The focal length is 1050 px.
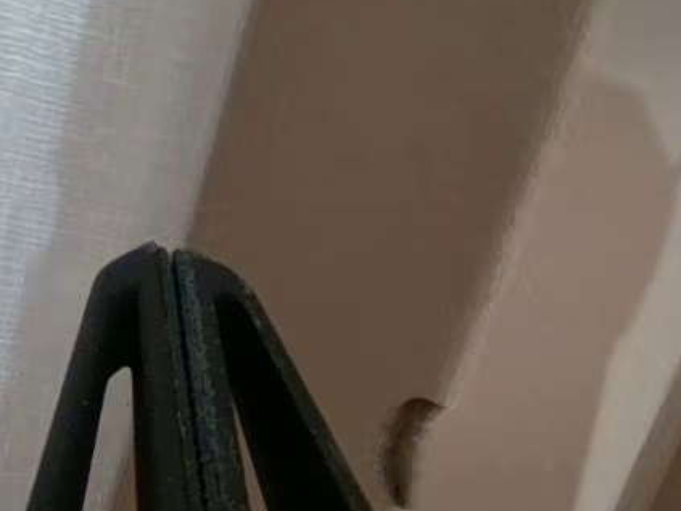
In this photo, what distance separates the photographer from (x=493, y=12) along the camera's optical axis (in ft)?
0.857

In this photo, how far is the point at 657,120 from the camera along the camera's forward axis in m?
0.466

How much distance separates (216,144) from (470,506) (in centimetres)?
22.8

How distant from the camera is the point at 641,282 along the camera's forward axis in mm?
500

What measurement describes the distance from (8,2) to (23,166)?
0.049 meters

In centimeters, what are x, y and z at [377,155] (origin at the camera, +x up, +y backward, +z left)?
(2.6, -28.6, -0.8)

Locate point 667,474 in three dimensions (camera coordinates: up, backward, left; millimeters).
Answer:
(-110, -566, -157)

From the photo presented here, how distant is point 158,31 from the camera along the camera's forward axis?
1.052ft

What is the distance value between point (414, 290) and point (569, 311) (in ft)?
0.728

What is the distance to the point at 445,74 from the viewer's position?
270 mm

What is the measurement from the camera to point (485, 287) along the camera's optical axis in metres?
0.252

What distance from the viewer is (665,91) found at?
18.18 inches

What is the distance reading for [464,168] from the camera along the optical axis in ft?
0.864

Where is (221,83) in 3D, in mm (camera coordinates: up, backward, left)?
(55, -340, 39)

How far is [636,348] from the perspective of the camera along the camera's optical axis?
20.28 inches
